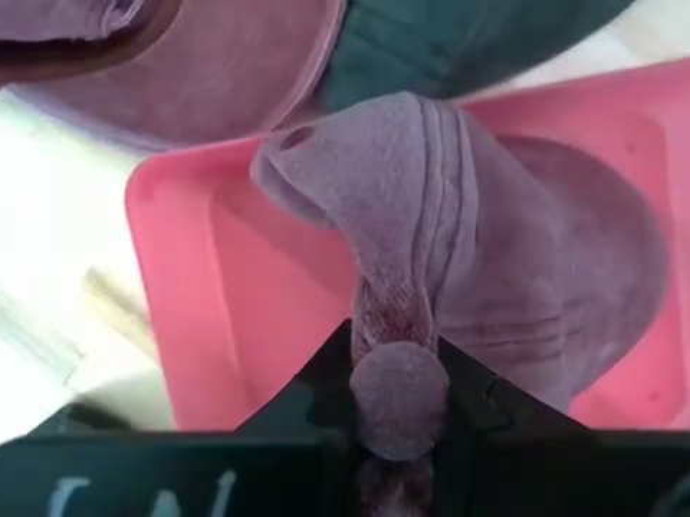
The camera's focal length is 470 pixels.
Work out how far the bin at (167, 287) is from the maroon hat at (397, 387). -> roughly 15.5 centimetres
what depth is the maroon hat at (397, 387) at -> roughly 6.9 centimetres
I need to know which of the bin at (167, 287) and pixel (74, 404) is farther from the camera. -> pixel (74, 404)
